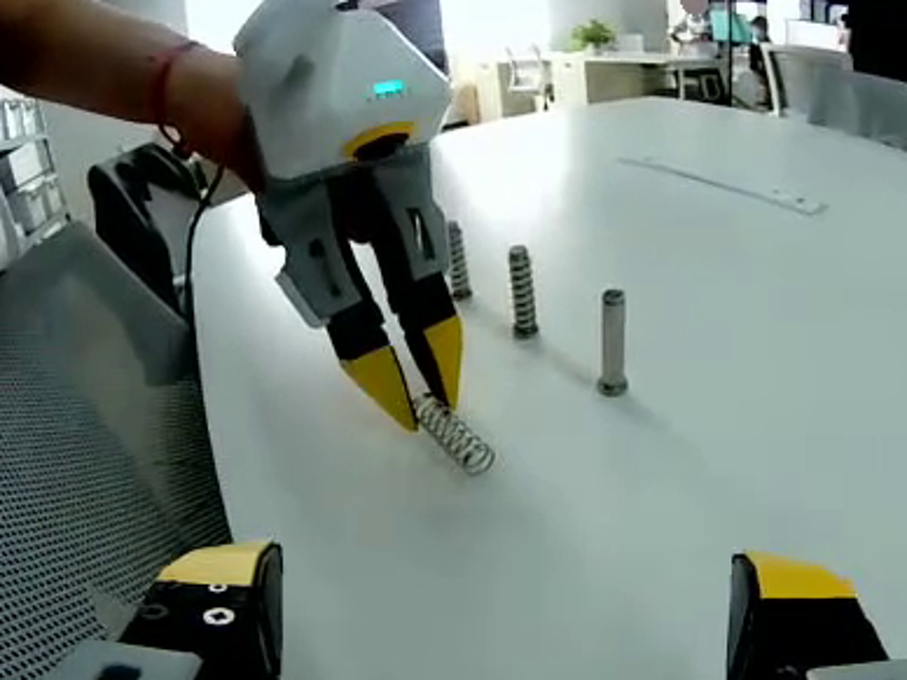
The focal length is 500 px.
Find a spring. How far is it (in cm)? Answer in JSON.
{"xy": [440, 424], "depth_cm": 23.4}
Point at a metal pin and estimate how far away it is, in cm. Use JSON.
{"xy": [613, 302], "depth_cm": 23.2}
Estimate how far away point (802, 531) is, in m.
0.167
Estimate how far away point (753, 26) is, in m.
3.098
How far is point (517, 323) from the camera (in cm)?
31.2
